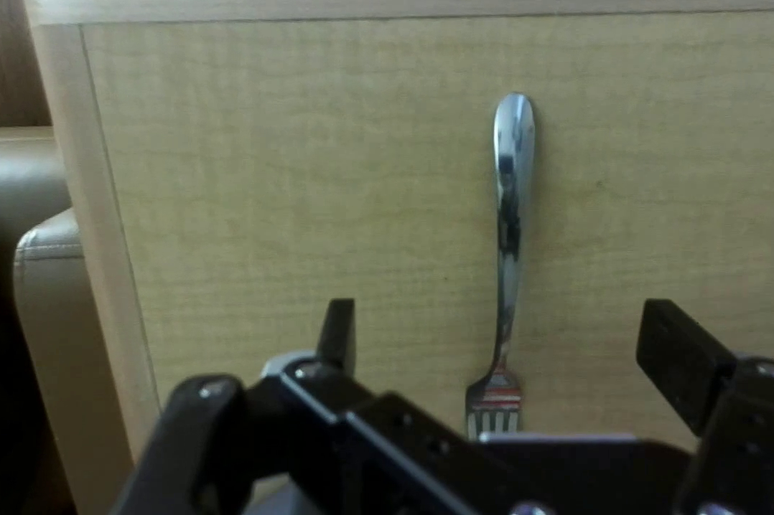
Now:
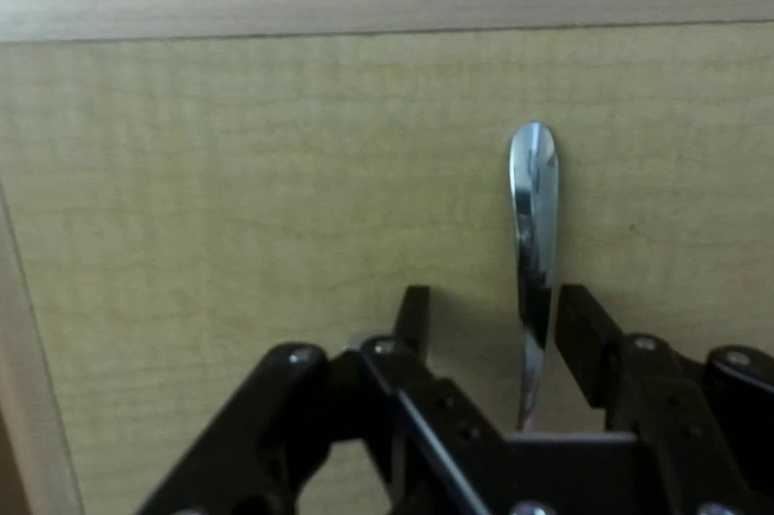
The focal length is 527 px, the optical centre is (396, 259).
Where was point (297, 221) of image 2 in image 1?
[323, 169]
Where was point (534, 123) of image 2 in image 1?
[518, 94]
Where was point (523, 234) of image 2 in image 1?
[506, 188]
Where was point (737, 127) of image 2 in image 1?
[692, 101]
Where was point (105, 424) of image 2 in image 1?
[174, 322]
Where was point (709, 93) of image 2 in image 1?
[668, 72]
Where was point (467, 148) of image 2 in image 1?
[460, 113]
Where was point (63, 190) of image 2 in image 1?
[147, 137]
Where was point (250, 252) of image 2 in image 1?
[286, 192]
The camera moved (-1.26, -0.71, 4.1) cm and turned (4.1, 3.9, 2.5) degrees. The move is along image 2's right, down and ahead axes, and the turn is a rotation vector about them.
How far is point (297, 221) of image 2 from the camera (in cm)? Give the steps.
Match in image 1: (323, 169)
Lens distortion: small
Without the rotation = (323, 169) rotated by (-4.1, -3.9, -2.5) degrees = (284, 211)
Disparity in x = 284 - 297 = -13 px
Pixels from centre = 284 - 396 = -112 px
Depth = (focal length × move right - pixels from centre × move ahead) / disparity = (527 × (-1.26) - (-112) × 4.1) / (-13) = (-664.02 - (-459.2)) / (-13) = -204.82 / (-13) = 15.8 cm
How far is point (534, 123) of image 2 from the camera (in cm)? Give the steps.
Match in image 1: (518, 94)
Lens distortion: small
Without the rotation = (518, 94) rotated by (-4.1, -3.9, -2.5) degrees = (473, 132)
Disparity in x = 473 - 534 = -61 px
Pixels from centre = 473 - 396 = 77 px
Depth = (focal length × move right - pixels from centre × move ahead) / disparity = (527 × (-1.26) - 77 × 4.1) / (-61) = (-664.02 - 315.7) / (-61) = -979.72 / (-61) = 16.1 cm
